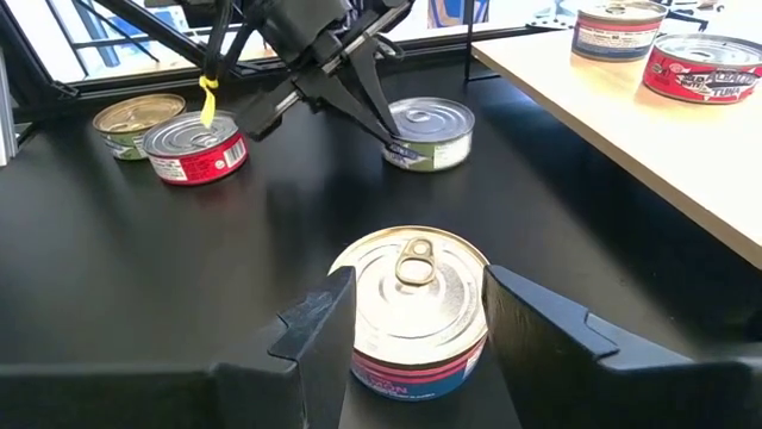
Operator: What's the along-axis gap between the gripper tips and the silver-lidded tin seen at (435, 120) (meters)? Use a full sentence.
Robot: The forward distance from the fingertips along the gripper's pointing direction to the silver-lidded tin seen at (435, 120) is 0.264m.
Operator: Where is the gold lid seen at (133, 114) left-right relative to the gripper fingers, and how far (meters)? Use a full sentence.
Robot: Centering the tool tip on the gold lid seen at (133, 114) calls for a sideways translation of 0.265m to the left.
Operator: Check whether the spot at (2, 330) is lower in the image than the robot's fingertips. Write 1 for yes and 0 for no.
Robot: 1.
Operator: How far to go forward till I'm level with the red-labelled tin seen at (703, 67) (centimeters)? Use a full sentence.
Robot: Along where the gripper points, the separation between its tips and the red-labelled tin seen at (703, 67) is 23.1cm.
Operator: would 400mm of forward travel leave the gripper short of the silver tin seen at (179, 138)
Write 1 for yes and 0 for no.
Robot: 0
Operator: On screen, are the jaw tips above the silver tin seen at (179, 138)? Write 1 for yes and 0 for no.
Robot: 0.
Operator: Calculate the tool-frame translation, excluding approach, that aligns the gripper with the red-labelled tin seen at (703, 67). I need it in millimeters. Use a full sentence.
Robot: The sideways and vertical offset from the gripper's axis to the red-labelled tin seen at (703, 67) is 236mm to the right and 60mm up.
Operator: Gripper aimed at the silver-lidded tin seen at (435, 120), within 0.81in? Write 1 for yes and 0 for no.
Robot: 0
